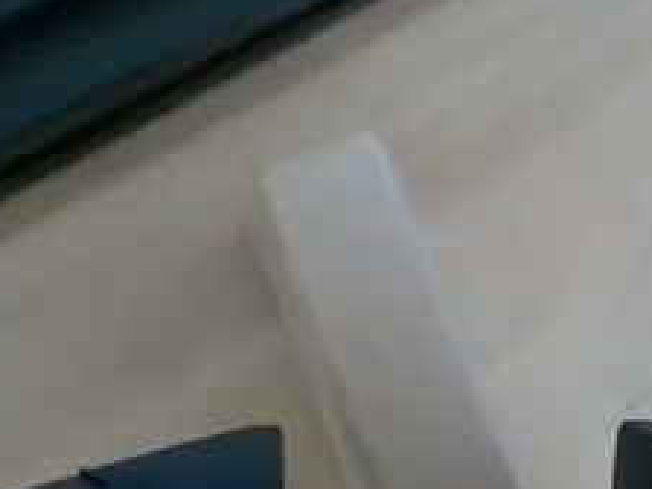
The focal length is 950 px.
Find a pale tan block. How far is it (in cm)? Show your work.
Location: (406, 406)
Edge pixels: (333, 440), (474, 384)
Size in the image = √((474 − 333)² + (440 − 384)²) = 152 px
Actual size ≈ 2.0 cm
Distance = focal length × actual size / size in the image = 950 × 2.0 / 152 = 12.5 cm
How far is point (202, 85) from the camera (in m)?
0.132
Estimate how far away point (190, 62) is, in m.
0.125
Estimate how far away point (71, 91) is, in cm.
12.0
